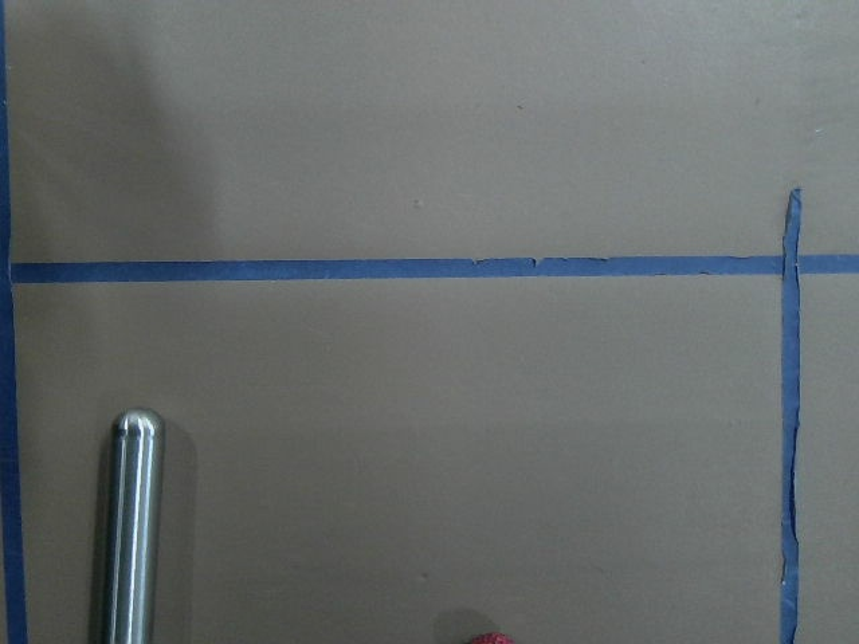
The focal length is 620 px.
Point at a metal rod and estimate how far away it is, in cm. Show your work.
Pixel: (138, 430)
Opposite edges: (107, 525), (157, 528)
Apparent size = √((157 - 107)² + (528 - 525)²) = 50 px
Physical size ≈ 2.3 cm
Depth = focal length · physical size / apparent size = 620 · 2.3 / 50 = 28.5 cm
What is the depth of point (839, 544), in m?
0.33
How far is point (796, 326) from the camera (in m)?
0.33
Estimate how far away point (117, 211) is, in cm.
30.9
